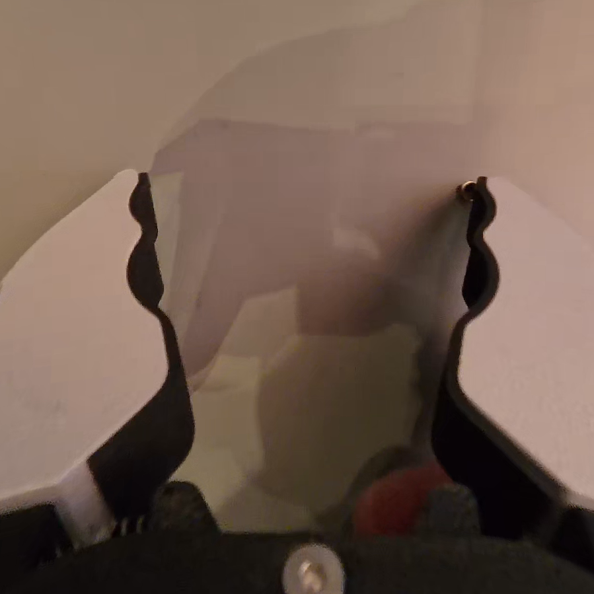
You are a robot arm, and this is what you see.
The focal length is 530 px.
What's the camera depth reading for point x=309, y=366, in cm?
14.8 cm
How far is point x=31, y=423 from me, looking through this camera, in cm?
7.3 cm
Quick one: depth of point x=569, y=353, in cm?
8.0 cm
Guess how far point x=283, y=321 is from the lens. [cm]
14.8 cm
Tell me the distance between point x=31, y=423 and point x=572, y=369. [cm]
7.3 cm
